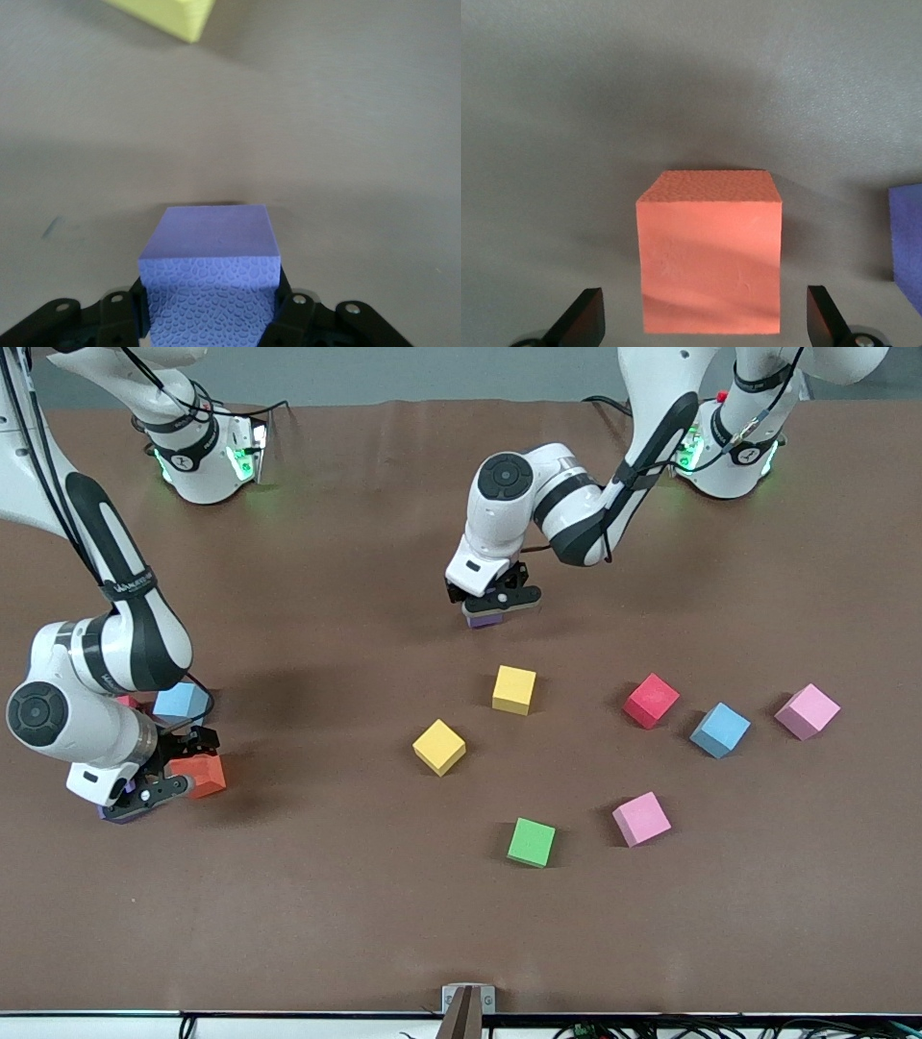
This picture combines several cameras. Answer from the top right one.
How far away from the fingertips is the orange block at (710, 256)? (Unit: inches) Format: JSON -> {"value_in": 1.5}
